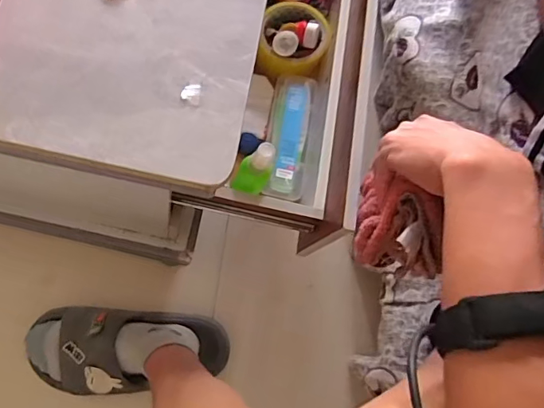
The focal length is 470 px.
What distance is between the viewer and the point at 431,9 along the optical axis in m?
0.787

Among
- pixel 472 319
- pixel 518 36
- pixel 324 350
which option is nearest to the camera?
pixel 472 319

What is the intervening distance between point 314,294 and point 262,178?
33.5 cm

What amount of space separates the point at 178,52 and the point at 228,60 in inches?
1.47

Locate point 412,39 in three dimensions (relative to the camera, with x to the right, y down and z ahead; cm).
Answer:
(21.1, -25.7, 77.8)

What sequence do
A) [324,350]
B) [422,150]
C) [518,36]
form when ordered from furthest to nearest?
1. [324,350]
2. [518,36]
3. [422,150]

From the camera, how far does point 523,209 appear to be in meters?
0.310

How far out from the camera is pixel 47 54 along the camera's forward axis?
1.016ft

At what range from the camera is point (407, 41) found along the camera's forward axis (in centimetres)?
78.0

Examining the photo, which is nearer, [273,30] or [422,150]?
[422,150]

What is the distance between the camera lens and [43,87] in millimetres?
304

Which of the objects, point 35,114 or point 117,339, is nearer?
point 35,114

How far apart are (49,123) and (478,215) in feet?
0.908

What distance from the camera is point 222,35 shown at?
343mm

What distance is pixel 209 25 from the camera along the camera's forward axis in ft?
1.127

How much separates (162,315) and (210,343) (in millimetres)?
84

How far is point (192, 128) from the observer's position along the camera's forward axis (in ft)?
1.037

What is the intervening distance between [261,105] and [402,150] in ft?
0.843

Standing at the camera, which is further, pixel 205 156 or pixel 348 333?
pixel 348 333

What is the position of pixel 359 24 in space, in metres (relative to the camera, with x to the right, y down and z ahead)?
(0.097, -0.209, 0.566)

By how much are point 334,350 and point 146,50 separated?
1.909 ft

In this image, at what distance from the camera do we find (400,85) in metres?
0.797

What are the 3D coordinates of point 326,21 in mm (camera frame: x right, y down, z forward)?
(68, -240, 634)
